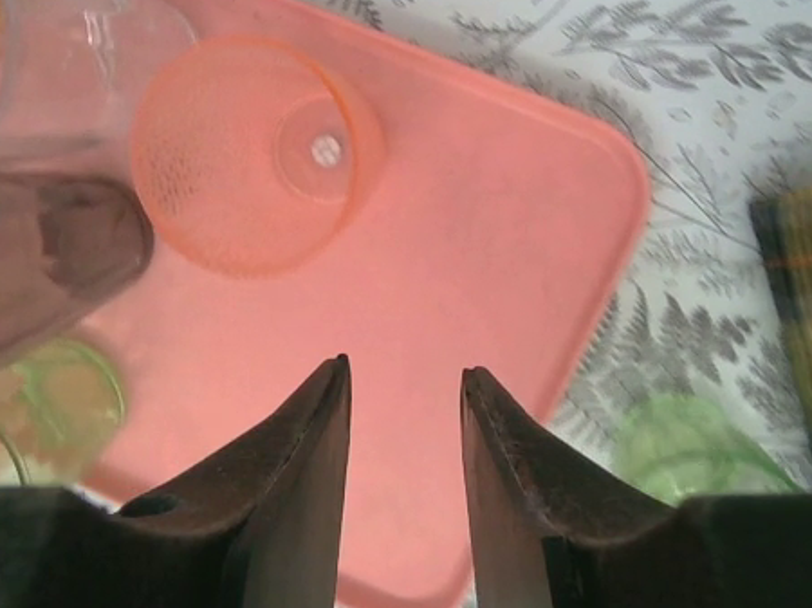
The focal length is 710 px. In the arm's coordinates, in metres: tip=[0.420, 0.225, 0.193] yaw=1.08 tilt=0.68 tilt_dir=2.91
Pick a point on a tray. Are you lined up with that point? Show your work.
Tray: at (462, 255)
Where the gripper would land if lowered straight down: (489, 250)
Gap right in the picture ≈ -0.012 m
Gap up in the picture ≈ -0.003 m
Picture right, in the arm's axes = (cos(yaw), sin(yaw)) = (cos(1.08), sin(1.08)) = (0.471, 0.882)
Picture up, in the arm's axes = (-sin(yaw), cos(yaw)) = (-0.882, 0.471)
Move = gap right × picture right + gap up × picture up = -0.012 × (0.471, 0.882) + (-0.003) × (-0.882, 0.471) = (-0.003, -0.012) m
Goal = tip + move = (0.420, 0.225) + (-0.003, -0.012) = (0.417, 0.213) m
Length of the move = √((-0.003)² + (-0.012)²) = 0.012 m
Lined up (within 0.02 m)? 0.012 < 0.02, so yes
